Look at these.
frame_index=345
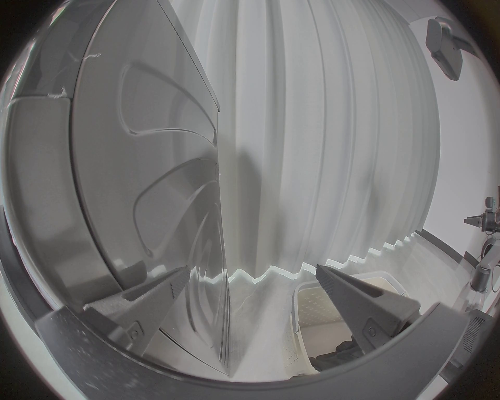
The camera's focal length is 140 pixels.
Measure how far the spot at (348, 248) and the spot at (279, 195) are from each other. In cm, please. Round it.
60 centimeters.
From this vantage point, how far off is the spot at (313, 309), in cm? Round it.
38 centimeters.
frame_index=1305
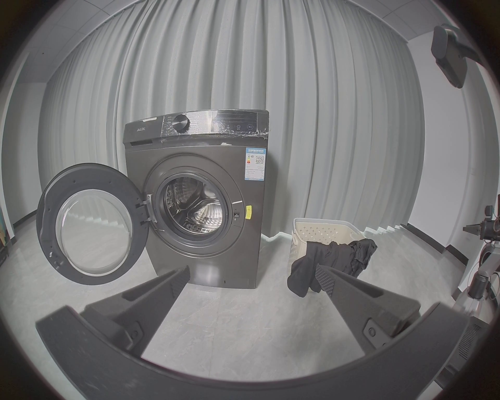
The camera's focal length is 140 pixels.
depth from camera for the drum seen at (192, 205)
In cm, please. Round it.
82 centimeters.
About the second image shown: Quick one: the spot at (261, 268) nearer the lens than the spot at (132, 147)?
Nope.
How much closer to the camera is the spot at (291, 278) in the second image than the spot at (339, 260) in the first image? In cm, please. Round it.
22 centimeters.
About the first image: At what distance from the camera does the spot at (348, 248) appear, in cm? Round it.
73 centimeters.
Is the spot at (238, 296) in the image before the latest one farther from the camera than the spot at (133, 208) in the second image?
Yep.
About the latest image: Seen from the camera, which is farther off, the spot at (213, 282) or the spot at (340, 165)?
The spot at (340, 165).
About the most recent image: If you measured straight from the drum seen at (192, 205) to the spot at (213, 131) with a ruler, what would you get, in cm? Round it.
55 centimeters.
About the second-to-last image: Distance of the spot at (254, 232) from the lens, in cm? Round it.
62 centimeters.
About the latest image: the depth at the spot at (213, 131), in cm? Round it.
40 centimeters.
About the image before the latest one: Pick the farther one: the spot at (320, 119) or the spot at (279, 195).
The spot at (279, 195).
